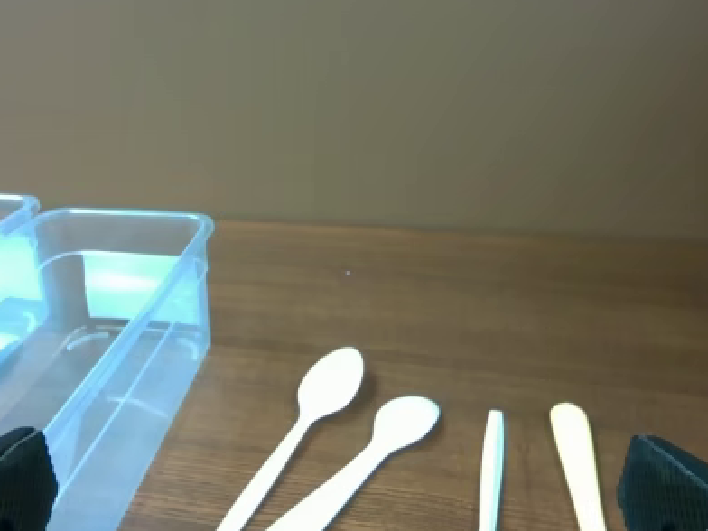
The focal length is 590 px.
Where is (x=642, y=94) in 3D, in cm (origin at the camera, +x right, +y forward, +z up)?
(26.9, 54.8, 16.0)

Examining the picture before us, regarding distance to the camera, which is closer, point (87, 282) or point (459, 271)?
point (87, 282)

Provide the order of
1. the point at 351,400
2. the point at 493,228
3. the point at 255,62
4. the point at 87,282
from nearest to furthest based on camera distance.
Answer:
1. the point at 351,400
2. the point at 87,282
3. the point at 255,62
4. the point at 493,228

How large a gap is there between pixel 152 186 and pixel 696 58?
1.826 ft

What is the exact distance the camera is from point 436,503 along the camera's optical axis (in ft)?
1.040

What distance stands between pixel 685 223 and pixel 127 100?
591mm

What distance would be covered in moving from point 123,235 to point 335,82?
0.270 metres

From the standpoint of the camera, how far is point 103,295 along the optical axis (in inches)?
17.26

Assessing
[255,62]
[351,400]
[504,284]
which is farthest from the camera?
[255,62]

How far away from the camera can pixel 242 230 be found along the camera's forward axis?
626 mm

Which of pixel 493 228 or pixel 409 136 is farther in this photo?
pixel 493 228

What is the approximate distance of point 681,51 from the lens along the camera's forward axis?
1.727ft

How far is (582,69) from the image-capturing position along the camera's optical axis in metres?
0.542

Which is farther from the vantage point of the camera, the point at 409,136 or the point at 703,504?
the point at 409,136

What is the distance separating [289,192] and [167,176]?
0.454ft

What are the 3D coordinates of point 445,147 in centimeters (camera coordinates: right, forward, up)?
(9.2, 59.2, 12.0)

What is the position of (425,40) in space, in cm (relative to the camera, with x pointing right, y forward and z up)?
(6.6, 54.3, 21.1)

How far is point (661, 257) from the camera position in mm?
582

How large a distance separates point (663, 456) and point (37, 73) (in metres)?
0.672

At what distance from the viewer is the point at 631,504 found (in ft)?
0.313

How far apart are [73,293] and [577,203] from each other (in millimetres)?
482

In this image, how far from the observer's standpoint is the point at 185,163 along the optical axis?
0.629 metres

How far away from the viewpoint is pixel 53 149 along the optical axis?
0.634m
